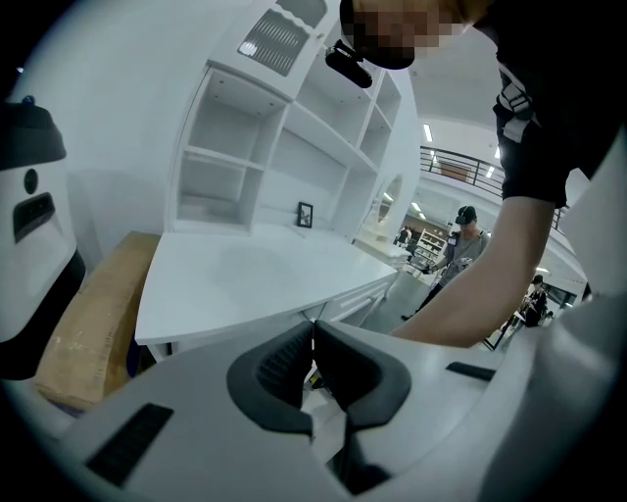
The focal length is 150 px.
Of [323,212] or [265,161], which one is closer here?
[265,161]

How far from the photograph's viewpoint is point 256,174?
554 mm

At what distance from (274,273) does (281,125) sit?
0.547 metres

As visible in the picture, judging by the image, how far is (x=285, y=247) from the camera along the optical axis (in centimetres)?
59.7

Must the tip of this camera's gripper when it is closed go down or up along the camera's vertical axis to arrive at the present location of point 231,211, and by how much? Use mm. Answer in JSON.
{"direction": "up", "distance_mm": 239}

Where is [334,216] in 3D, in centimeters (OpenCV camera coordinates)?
(16.9, -25.9, 112.4)

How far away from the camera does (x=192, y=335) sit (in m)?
0.162

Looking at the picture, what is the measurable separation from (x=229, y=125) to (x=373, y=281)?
929 mm

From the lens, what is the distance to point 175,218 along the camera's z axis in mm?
365

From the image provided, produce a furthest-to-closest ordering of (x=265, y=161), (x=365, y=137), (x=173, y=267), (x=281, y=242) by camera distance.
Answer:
1. (x=365, y=137)
2. (x=281, y=242)
3. (x=265, y=161)
4. (x=173, y=267)

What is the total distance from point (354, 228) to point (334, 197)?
275 mm

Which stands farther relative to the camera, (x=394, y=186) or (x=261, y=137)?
(x=394, y=186)

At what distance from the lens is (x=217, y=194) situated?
597 mm

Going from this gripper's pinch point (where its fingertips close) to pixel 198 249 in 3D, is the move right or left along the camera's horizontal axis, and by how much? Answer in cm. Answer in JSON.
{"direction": "left", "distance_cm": 31.1}

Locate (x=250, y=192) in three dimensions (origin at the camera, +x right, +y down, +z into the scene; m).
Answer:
(-0.266, -0.244, 0.586)

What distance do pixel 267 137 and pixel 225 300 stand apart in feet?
2.004

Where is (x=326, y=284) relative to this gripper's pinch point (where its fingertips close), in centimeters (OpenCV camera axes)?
(3.5, 5.3, 33.3)

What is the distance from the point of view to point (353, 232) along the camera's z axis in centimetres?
109.4

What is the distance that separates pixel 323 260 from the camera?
2.048 feet

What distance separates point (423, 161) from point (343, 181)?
14.749 ft

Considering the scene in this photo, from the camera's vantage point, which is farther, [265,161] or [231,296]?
[265,161]

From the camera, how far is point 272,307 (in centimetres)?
27.5

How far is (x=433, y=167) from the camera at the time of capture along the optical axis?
3342mm

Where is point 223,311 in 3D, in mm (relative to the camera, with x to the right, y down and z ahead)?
(-149, 103, 218)

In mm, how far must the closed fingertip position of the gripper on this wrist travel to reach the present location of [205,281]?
265

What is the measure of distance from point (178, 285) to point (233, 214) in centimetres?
52.9

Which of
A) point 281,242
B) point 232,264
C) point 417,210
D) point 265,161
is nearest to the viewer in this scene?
point 232,264
